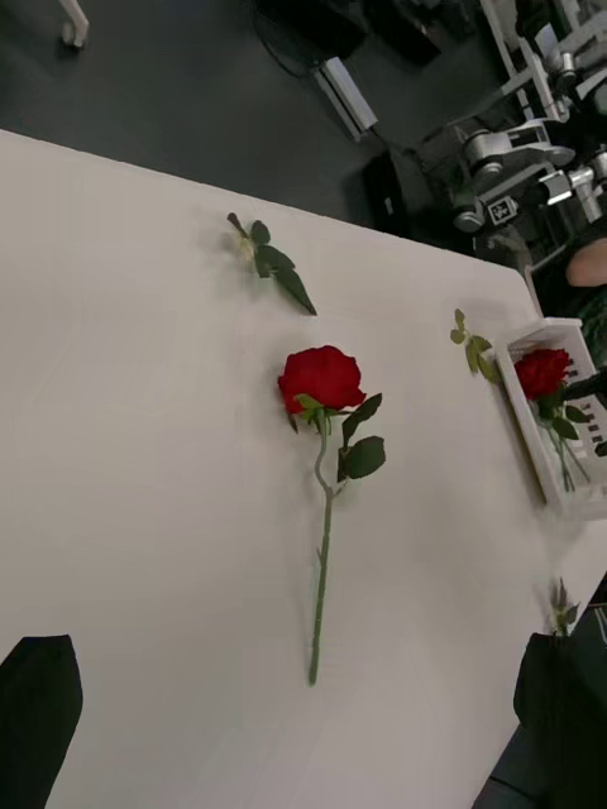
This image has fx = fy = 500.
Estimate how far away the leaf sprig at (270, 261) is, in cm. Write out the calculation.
Real size ~ 14.7 cm
Edge pixels: (233, 212), (310, 314)
Size in pixels = sqrt((310 - 233)**2 + (314 - 212)**2) = 128 px
Distance = focal length * real size / size in pixels = 500 * 14.7 / 128 = 57.4 cm
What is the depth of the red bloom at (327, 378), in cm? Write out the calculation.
Real size ~ 8.2 cm
Edge pixels: (279, 389), (360, 371)
Size in pixels = sqrt((360 - 279)**2 + (389 - 371)**2) = 83 px
Distance = focal length * real size / size in pixels = 500 * 8.2 / 83 = 49.4 cm
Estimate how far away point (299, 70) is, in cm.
232.9
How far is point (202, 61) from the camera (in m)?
1.830
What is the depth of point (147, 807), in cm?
31.6
